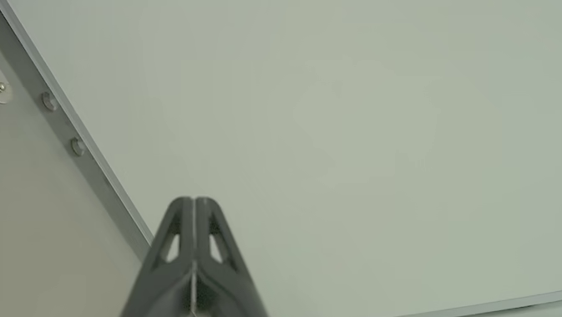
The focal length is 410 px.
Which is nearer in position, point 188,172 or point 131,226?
point 188,172

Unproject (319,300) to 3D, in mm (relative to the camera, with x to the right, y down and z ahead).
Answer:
(80, 293, 865)

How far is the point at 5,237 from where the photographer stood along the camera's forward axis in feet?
1.720

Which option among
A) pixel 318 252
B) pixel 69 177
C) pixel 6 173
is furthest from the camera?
pixel 318 252

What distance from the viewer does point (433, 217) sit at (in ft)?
2.477

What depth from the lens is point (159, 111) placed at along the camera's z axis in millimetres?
659

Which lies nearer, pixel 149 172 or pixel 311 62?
pixel 311 62

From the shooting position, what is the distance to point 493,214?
745 millimetres

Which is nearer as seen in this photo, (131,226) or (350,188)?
(350,188)

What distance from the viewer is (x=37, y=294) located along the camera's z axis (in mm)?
552

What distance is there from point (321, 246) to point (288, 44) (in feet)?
1.249

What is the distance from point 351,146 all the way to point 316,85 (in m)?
0.117

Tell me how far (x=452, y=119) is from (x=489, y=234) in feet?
0.781

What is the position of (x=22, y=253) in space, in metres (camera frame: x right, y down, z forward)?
(-0.390, 0.145, 0.549)

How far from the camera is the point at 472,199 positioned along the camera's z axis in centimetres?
73.2

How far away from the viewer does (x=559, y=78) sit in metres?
0.624

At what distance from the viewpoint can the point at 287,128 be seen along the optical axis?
67.4 cm

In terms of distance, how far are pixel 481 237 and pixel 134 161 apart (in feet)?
2.010

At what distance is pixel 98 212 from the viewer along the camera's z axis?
0.758 metres

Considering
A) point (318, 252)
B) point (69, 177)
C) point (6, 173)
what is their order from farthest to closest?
point (318, 252)
point (69, 177)
point (6, 173)

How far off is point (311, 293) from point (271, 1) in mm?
568

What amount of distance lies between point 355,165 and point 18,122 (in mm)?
567

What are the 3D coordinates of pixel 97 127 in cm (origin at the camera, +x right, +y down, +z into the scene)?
(-31.7, -5.8, 67.3)
